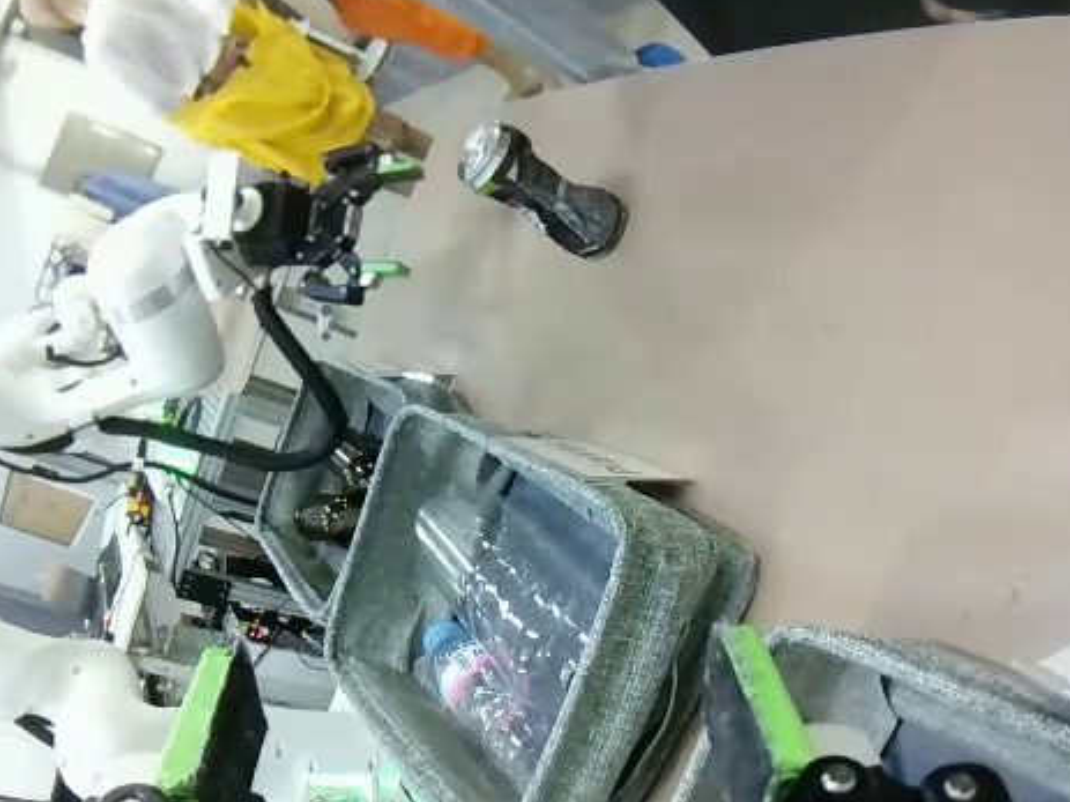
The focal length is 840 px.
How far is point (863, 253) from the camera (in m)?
0.433
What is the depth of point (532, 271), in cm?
74.9
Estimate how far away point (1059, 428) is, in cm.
30.6
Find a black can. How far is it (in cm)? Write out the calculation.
Position in the image: (539, 192)
Edges: (468, 142), (617, 239)
Apparent size = sqrt((617 - 468)^2 + (239 - 142)^2) = 178 px
True size ≈ 13.9 cm
Distance from the camera = focal length * true size / apparent size = 840 * 13.9 / 178 = 65.6 cm
